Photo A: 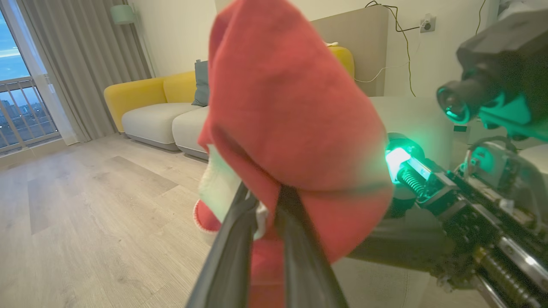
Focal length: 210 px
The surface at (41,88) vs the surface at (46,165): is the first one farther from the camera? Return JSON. {"result": true}
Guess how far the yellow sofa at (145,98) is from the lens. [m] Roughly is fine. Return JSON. {"result_m": 2.6}
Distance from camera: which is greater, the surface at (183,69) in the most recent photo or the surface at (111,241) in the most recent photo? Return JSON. {"result": "surface at (183,69) in the most recent photo"}
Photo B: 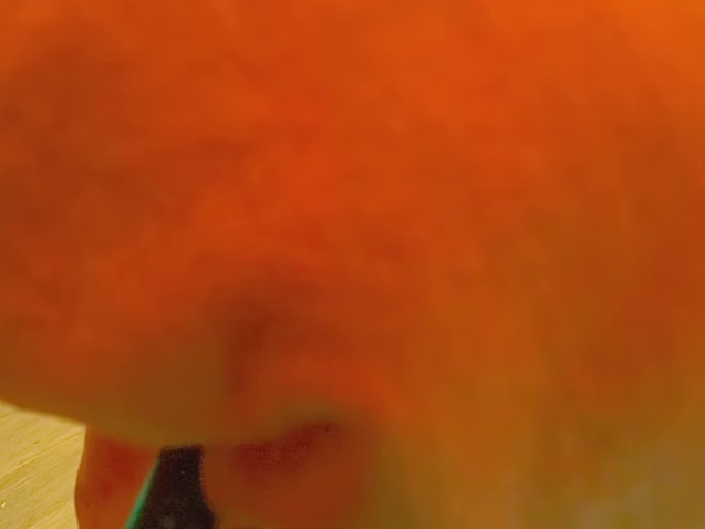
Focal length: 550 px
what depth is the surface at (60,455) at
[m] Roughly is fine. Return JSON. {"result_m": 0.8}
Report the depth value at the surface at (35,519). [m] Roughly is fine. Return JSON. {"result_m": 0.7}
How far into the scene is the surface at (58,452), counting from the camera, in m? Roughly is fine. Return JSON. {"result_m": 0.8}
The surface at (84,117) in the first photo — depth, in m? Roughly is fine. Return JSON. {"result_m": 2.9}
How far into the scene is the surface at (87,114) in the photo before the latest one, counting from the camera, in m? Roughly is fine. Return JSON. {"result_m": 2.9}
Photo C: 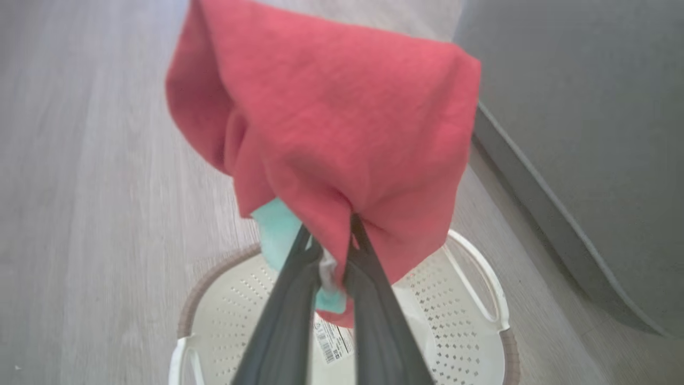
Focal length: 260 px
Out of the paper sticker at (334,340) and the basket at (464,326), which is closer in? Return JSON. {"result": "basket"}
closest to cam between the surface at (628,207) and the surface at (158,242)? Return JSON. {"result": "surface at (628,207)"}
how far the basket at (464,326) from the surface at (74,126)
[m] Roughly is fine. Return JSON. {"result_m": 0.8}
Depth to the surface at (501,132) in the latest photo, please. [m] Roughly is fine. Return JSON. {"result_m": 0.4}
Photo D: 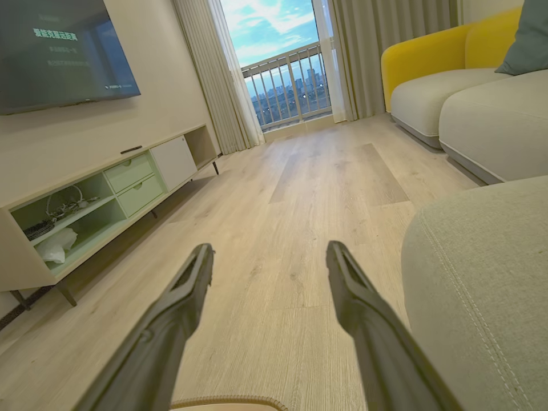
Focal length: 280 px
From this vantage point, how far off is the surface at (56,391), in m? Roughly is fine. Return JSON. {"result_m": 0.8}
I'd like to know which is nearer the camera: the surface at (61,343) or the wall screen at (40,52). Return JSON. {"result": "surface at (61,343)"}
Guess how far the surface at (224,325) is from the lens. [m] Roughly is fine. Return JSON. {"result_m": 0.9}
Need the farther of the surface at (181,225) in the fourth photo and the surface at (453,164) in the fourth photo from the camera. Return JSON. {"result": "surface at (181,225) in the fourth photo"}
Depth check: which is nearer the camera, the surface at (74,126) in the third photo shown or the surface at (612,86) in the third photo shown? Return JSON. {"result": "surface at (612,86) in the third photo shown"}
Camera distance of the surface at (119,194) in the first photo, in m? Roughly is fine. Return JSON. {"result_m": 1.3}
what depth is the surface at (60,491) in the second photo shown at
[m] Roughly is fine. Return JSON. {"result_m": 0.7}
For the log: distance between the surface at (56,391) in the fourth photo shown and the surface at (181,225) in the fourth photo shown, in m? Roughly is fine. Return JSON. {"result_m": 1.1}
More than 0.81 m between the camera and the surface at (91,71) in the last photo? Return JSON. {"result": true}
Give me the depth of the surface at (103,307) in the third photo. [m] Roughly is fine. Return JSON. {"result_m": 0.4}
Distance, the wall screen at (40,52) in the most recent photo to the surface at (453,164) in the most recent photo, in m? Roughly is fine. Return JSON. {"result_m": 2.3}
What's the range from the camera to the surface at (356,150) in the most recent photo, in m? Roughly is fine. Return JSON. {"result_m": 2.2}
